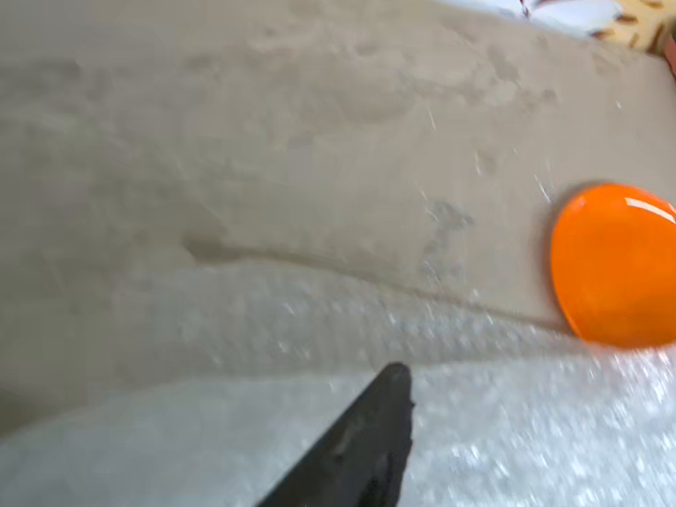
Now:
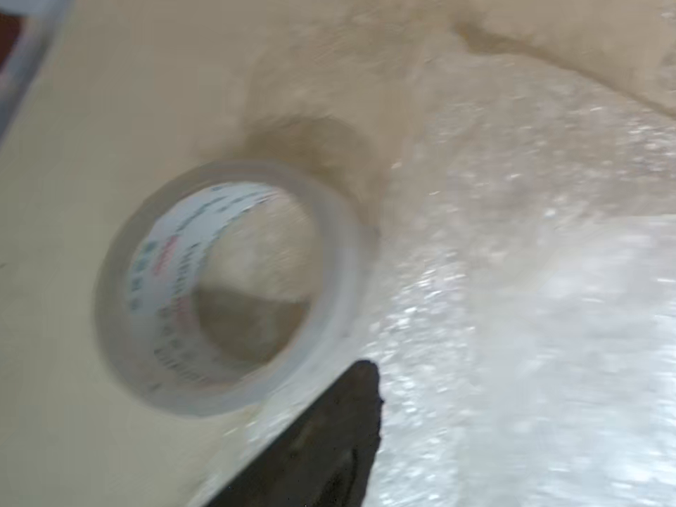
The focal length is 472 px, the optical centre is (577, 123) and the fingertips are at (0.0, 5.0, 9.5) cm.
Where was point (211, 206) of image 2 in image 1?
out of view
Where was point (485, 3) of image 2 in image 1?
[227, 218]
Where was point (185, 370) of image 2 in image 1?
out of view
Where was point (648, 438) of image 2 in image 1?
out of view
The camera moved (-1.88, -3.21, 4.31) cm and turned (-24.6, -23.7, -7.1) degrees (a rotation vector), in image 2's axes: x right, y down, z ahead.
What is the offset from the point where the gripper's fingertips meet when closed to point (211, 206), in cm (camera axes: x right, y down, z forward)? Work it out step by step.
Match in image 1: out of view, so can't triangulate
Estimated depth ≈ 21.5 cm
Right of the camera ≈ -16.7 cm
Down from the camera ≈ 3.6 cm
Offset = (right, down, depth) − fingertips = (-16.7, 3.6, 21.5) − (0.0, 5.0, 9.5) = (-16.7, -1.4, 12.0) cm
Between the fingers? no
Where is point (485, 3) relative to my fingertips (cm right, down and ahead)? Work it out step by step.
Match in image 1: (227, 218)
Lens distortion: small, but non-square pixels can throw off triangulation
Estimated depth ≈ 28.9 cm
Right of the camera ≈ -5.7 cm
Down from the camera ≈ -6.9 cm
Offset = (right, down, depth) − fingertips = (-5.7, -6.9, 28.9) − (0.0, 5.0, 9.5) = (-5.7, -11.9, 19.4) cm
Between the fingers? no
